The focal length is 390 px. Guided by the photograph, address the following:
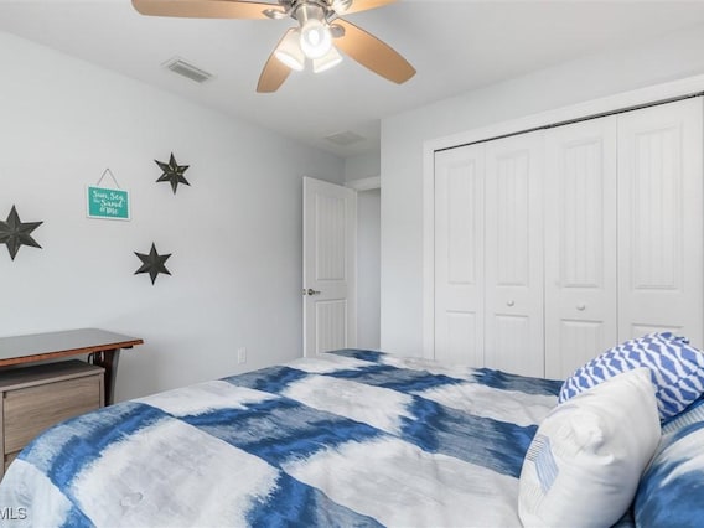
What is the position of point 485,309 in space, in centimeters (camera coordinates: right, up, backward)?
(99, -34, -293)

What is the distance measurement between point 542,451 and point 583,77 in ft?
8.67

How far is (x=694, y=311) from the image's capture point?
2224 mm

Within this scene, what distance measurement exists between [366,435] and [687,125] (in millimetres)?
2512

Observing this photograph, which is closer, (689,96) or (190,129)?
(689,96)

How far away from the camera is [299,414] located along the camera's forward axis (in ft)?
3.97

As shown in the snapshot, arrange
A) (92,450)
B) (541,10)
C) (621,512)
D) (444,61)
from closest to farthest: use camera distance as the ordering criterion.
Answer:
(621,512) → (92,450) → (541,10) → (444,61)

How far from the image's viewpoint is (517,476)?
34.2 inches

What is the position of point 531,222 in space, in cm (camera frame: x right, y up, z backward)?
(123, 29, -274)

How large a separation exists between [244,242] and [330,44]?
218 centimetres

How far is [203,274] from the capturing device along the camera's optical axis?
3153mm

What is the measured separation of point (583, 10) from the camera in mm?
2087

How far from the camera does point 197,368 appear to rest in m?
3.10

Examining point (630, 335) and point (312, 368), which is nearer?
point (312, 368)

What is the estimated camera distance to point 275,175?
3787 mm

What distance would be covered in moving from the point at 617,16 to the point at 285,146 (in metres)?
2.73

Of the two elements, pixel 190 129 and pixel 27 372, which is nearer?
pixel 27 372

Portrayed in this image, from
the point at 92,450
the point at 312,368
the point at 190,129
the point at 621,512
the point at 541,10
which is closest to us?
the point at 621,512

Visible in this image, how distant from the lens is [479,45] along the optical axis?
2.37m

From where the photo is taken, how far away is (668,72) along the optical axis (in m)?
2.30

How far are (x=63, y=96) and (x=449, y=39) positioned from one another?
2.38 metres

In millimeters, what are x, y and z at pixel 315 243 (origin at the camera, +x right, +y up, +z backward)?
(-374, 207, -3898)

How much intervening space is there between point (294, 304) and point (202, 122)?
1895 mm
